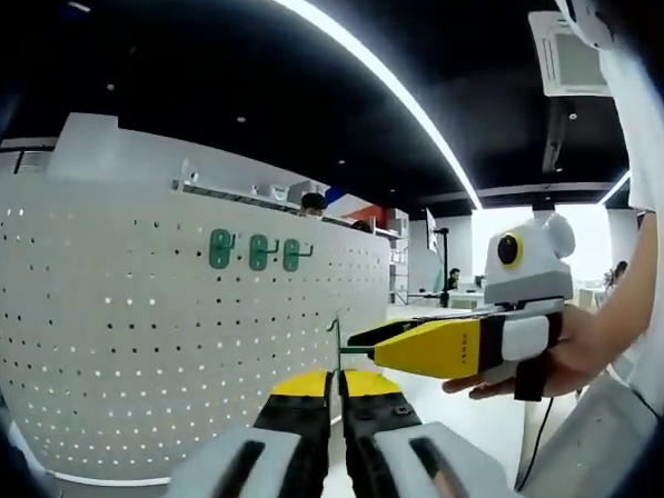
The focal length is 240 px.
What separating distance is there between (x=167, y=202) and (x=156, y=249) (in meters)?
0.049

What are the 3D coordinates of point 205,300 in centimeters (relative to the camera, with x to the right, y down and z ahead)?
(-13.8, 5.5, 22.5)

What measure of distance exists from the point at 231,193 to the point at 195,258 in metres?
2.293

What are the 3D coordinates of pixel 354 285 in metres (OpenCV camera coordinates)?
(0.040, 0.065, 0.417)

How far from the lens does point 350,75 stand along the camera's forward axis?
5.912 ft

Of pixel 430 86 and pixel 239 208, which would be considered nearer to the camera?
pixel 239 208

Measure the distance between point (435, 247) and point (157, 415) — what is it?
7.754 feet

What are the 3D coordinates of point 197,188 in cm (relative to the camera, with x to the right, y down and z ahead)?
(-128.6, -59.5, 194.5)

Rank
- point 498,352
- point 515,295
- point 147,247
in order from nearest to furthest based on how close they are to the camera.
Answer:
point 498,352 < point 515,295 < point 147,247

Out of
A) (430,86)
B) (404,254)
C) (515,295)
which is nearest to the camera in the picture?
(515,295)

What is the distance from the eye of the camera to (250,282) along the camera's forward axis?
0.270 meters

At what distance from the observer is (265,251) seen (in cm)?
28.5

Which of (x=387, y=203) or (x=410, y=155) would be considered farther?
(x=387, y=203)

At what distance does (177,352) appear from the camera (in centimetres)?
19.3

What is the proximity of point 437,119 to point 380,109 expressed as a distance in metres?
0.759

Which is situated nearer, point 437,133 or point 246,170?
point 437,133

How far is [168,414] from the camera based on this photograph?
167 mm

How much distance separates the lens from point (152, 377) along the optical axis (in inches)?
6.54

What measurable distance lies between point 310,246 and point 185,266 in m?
0.179

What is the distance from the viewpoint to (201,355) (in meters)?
0.214

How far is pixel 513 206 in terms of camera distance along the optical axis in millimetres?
4379

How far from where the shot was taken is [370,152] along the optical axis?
315.1 centimetres

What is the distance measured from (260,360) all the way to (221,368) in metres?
0.056
